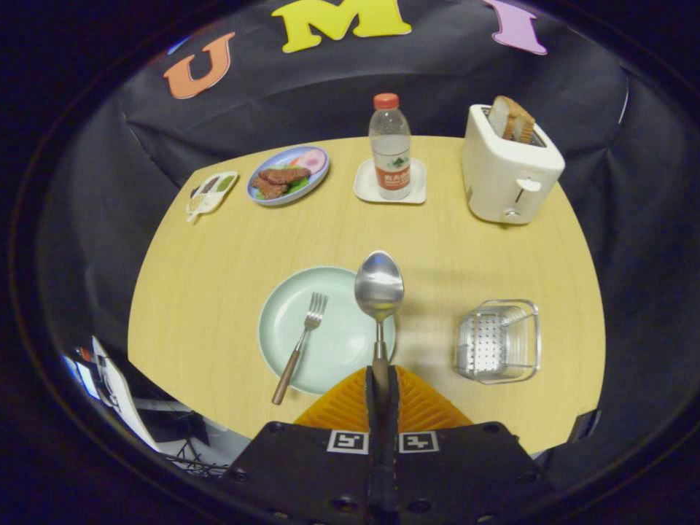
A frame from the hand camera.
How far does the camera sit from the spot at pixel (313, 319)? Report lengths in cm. About 33.3 centimetres.
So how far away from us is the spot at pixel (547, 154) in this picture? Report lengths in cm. About 19.5 centimetres.
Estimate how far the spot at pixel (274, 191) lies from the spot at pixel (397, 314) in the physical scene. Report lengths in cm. About 37.2 centimetres.
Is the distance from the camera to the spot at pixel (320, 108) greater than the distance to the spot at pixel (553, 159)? Yes.
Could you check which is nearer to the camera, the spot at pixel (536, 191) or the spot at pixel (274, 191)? The spot at pixel (536, 191).
